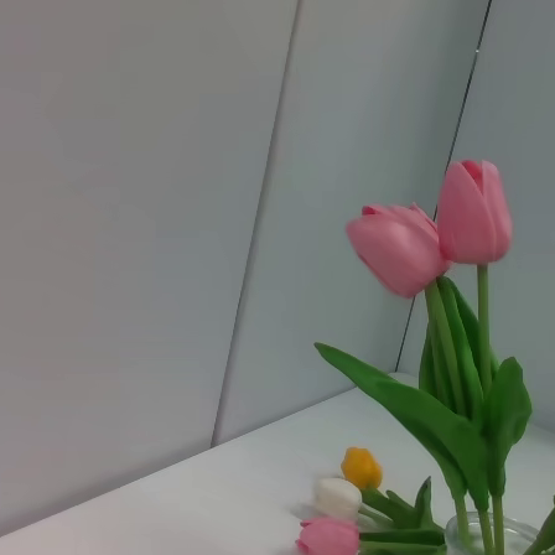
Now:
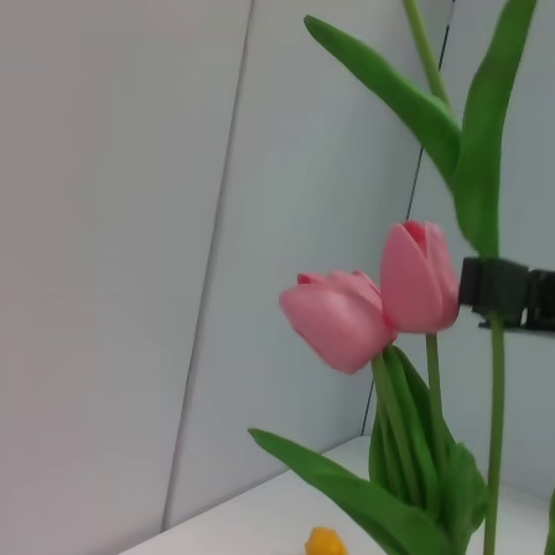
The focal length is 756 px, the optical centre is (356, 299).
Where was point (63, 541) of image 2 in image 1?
[126, 449]
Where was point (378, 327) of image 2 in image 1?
[435, 257]
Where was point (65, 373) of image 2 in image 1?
[131, 295]
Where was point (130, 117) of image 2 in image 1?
[194, 54]
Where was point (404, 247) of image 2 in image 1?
[462, 184]
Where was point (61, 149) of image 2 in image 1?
[132, 83]
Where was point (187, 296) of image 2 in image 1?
[240, 229]
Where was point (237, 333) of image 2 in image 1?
[283, 266]
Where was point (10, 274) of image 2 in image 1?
[86, 200]
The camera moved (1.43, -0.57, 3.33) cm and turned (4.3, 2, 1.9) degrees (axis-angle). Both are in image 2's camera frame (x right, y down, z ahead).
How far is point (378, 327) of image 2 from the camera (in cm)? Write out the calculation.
Match in image 1: (435, 257)
Lens distortion: small
With the camera's turn undone = (435, 257) rotated by (-4.3, -2, -1.9) degrees = (408, 312)
Shift in x = 408 - 378 = 30 px
Pixels from centre = 408 - 356 = 52 px
Depth = (focal length × move right - pixels from centre × move ahead) / shift = (756 × 1.43 - 52 × 3.33) / 30 = (1081.08 - 173.16) / 30 = 907.92 / 30 = 30.3 cm
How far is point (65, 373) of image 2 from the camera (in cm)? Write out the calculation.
Match in image 1: (131, 295)
Lens distortion: small
With the camera's turn undone = (131, 295) rotated by (-4.3, -2, -1.9) degrees = (102, 360)
Shift in x = 102 - 65 = 37 px
Pixels from centre = 102 - 356 = -254 px
Depth = (focal length × move right - pixels from centre × move ahead) / shift = (756 × 1.43 - (-254) × 3.33) / 37 = (1081.08 - (-845.82)) / 37 = 1926.9 / 37 = 52.1 cm
